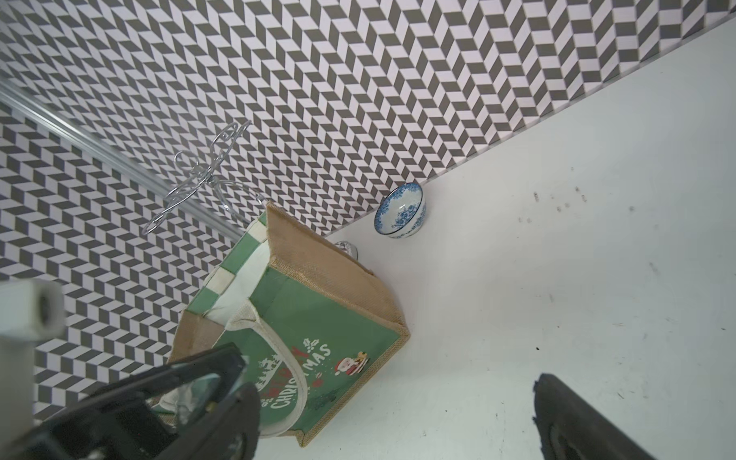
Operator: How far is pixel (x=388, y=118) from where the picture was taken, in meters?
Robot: Roughly 0.548 meters.
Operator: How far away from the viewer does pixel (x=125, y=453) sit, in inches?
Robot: Approximately 5.2 inches.
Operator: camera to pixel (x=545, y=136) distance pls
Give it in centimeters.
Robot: 44.9 centimeters, roughly.
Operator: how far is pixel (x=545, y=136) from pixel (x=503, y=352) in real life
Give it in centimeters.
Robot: Close to 34.6 centimeters.
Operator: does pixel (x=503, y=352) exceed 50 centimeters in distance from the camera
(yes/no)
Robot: no
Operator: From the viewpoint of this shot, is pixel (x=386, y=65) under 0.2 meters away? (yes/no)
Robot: no
